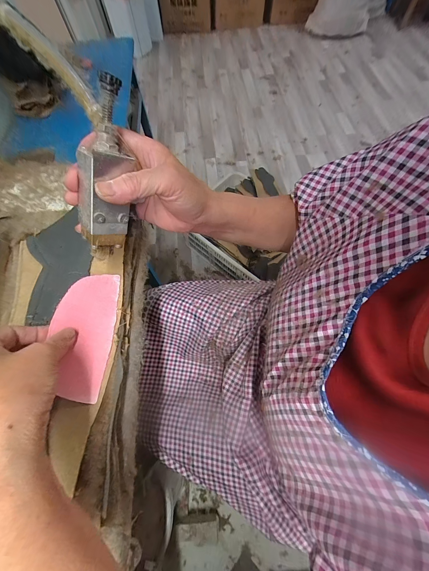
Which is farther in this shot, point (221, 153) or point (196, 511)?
point (221, 153)

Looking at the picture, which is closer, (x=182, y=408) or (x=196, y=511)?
(x=182, y=408)

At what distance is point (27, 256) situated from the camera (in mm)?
265

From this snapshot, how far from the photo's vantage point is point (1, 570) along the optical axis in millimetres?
97

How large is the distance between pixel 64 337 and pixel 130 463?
0.149m

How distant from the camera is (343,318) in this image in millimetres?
198

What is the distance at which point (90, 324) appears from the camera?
24.2 centimetres

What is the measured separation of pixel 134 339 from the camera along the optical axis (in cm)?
28.1

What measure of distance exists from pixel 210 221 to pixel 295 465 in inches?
10.02

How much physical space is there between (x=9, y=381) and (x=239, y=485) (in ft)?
1.318

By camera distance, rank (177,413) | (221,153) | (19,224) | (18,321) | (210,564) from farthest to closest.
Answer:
(221,153), (210,564), (177,413), (19,224), (18,321)

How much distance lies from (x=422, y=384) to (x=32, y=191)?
57.2cm

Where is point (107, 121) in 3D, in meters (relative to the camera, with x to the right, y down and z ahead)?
(-0.087, -0.133, 0.179)

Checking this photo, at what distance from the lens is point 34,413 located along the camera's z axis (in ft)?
0.461

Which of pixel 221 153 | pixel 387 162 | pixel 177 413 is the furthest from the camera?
pixel 221 153

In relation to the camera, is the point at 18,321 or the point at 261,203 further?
the point at 261,203

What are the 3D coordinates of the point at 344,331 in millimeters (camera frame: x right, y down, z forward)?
(114, 40, 193)

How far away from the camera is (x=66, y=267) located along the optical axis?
271 mm

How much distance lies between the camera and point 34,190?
0.391 metres

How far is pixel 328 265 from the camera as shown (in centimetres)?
22.4

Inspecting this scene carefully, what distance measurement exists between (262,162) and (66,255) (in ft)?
4.617

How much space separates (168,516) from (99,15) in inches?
113.17

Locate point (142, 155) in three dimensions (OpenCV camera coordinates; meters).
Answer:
(-0.068, -0.124, 0.211)
